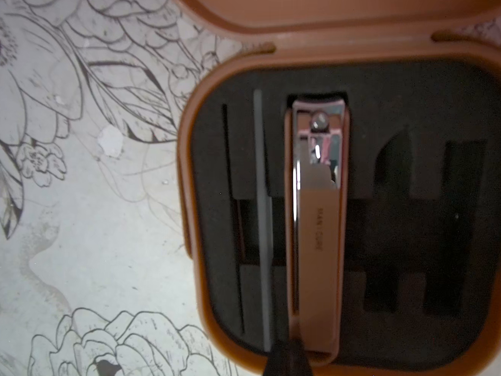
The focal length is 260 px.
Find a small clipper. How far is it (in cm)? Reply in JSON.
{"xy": [317, 121], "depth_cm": 7.6}
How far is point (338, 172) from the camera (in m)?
0.078
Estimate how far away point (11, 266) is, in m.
0.130
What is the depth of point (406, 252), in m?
0.095
